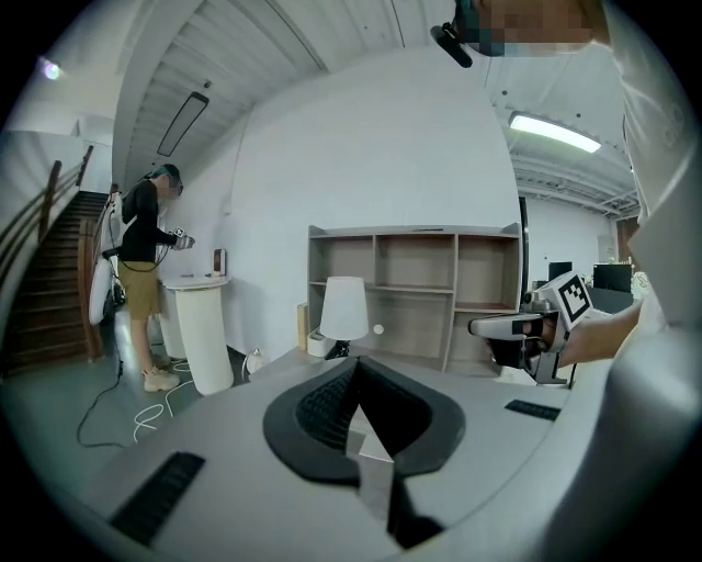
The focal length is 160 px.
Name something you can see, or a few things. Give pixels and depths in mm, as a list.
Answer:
- lamp (343, 311): 478 mm

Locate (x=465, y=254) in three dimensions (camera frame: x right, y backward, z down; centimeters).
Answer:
(49.8, -64.2, -10.5)

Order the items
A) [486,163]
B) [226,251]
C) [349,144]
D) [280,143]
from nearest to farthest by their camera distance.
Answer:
1. [486,163]
2. [349,144]
3. [280,143]
4. [226,251]

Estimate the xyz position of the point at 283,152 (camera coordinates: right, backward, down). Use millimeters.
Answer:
(-502, -983, -919)

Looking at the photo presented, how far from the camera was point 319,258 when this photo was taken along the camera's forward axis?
2.773 ft

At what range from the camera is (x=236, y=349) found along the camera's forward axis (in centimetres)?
124.5

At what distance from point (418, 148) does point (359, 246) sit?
602 millimetres

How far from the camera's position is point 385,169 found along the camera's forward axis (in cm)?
75.1

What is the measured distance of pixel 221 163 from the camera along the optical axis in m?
1.317

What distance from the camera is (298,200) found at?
939 millimetres

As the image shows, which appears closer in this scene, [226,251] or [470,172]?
[470,172]

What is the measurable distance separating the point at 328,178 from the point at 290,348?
1.089 m

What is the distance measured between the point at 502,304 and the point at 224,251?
1.879m

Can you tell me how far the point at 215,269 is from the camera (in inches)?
47.56

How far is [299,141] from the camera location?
0.932m

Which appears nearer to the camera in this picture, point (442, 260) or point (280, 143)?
point (442, 260)

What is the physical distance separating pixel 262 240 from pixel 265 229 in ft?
0.262

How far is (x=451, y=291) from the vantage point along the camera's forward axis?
0.561 meters
